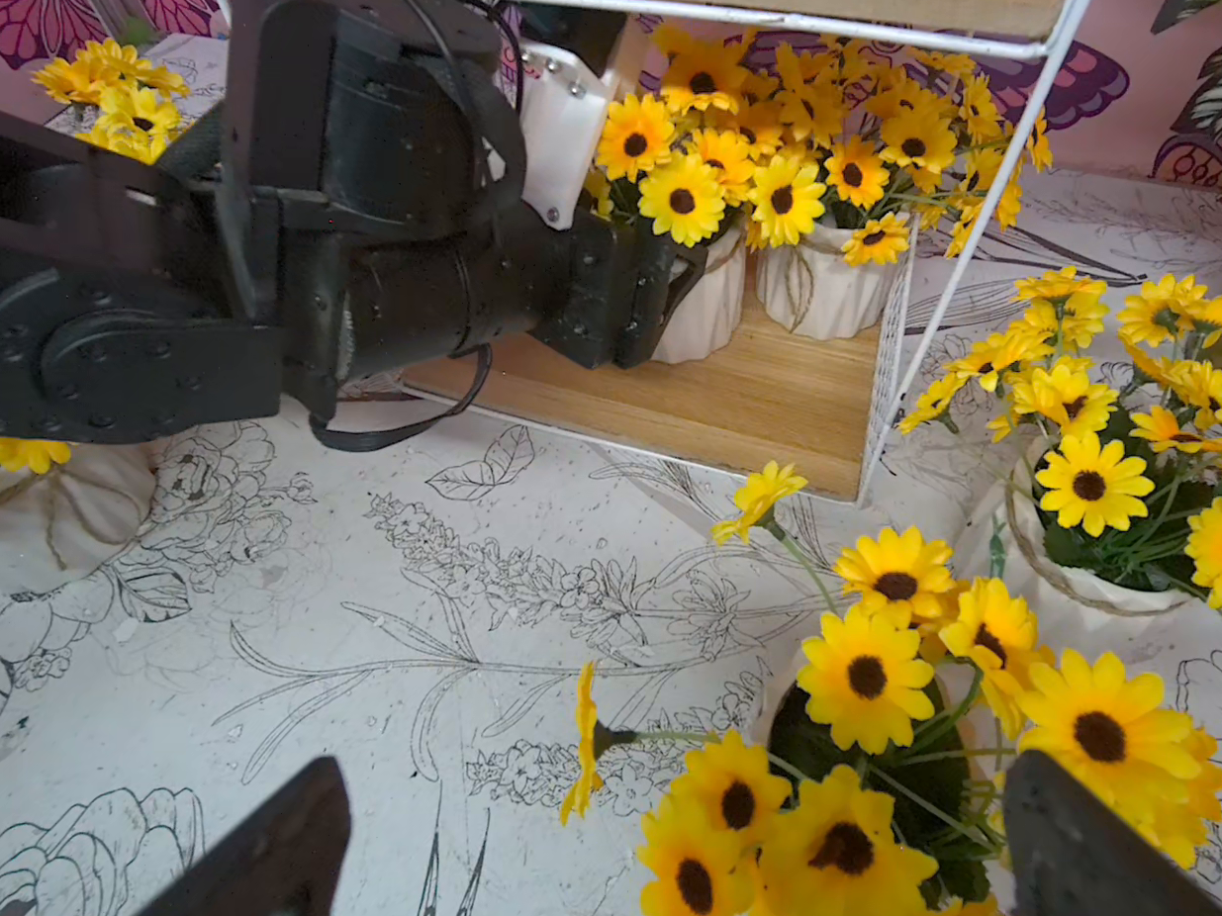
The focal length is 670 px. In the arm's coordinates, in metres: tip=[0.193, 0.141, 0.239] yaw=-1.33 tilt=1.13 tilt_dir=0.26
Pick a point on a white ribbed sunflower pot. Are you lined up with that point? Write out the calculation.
White ribbed sunflower pot: pixel (703, 324)
Spot straight below the gripper: (693, 871)
Offset right in the image ≈ 0.006 m
Offset up in the image ≈ 0.280 m
Image right, in the arm's axes = (cos(yaw), sin(yaw)) = (cos(-1.33), sin(-1.33)) = (0.238, -0.971)
Image up, in the arm's axes = (-sin(yaw), cos(yaw)) = (0.971, 0.238)
Move = offset right × image right + offset up × image up = 0.006 × (0.238, -0.971) + 0.280 × (0.971, 0.238) = (0.273, 0.061) m
New position = tip + move = (0.193, 0.141) + (0.273, 0.061) = (0.466, 0.202) m
Distance to move = √(0.273² + 0.061²) = 0.280 m
Lined up (within 0.02 m)? 0.280 ≥ 0.02, so no
